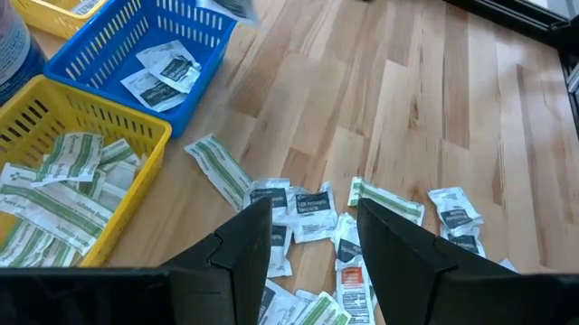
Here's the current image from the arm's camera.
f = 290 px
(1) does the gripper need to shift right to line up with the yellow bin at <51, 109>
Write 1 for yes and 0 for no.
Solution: 0
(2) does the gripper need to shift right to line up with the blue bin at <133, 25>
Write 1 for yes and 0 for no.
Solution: 0
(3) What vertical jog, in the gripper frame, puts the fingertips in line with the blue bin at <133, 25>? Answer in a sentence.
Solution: The up/down move of the end effector in its own frame that lines it up with the blue bin at <133, 25> is 8.9 cm up.
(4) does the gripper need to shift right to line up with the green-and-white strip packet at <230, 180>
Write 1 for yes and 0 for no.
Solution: 0
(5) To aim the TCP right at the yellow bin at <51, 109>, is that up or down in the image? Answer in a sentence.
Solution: Seen from the hand camera, aiming at the yellow bin at <51, 109> calls for a shift up.
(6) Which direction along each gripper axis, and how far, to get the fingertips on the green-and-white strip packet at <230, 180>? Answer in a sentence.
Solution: Measured from the fingertips in gripper coordinates, the green-and-white strip packet at <230, 180> lies 7.0 cm left, 5.5 cm down and 16.4 cm forward.
